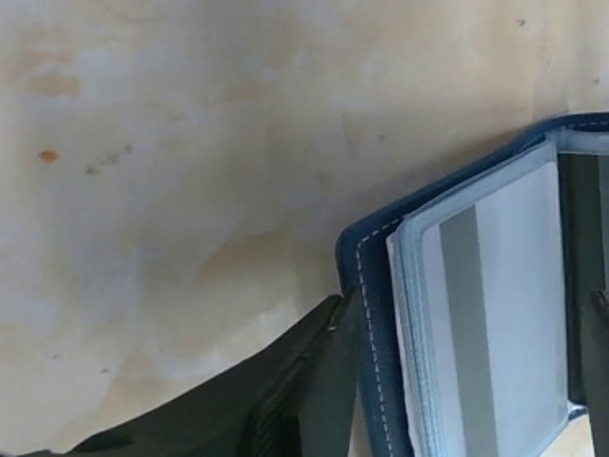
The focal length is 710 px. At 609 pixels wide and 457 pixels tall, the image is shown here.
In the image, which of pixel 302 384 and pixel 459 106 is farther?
pixel 459 106

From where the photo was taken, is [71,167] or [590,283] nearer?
[71,167]

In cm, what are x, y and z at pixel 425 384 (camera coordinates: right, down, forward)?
(2.9, 3.7, 16.8)

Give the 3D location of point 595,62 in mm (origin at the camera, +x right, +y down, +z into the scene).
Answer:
(84, -49, 193)

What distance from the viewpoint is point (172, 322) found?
0.152 m

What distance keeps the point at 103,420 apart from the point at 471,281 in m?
0.084

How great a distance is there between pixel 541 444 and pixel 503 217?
0.075 m

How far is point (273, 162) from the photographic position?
0.504ft

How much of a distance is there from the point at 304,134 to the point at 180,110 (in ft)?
0.087

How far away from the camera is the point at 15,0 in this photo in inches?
4.96

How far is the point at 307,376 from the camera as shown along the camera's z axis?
0.100 meters

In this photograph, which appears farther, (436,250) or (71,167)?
(436,250)

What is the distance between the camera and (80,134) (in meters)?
0.135

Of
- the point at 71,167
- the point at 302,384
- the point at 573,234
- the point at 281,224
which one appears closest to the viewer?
the point at 302,384

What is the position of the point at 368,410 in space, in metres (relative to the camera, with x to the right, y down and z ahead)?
(0.016, 0.043, 0.170)

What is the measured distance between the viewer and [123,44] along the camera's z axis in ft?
0.443

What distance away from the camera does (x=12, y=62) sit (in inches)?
5.04

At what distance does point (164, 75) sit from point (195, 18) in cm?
1.2

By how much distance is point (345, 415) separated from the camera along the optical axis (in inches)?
4.85

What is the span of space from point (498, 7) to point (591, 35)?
1.47 inches

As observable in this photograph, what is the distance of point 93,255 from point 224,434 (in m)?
0.072

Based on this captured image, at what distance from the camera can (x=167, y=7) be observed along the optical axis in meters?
0.136

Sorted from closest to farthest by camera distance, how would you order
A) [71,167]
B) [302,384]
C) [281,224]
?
[302,384], [71,167], [281,224]
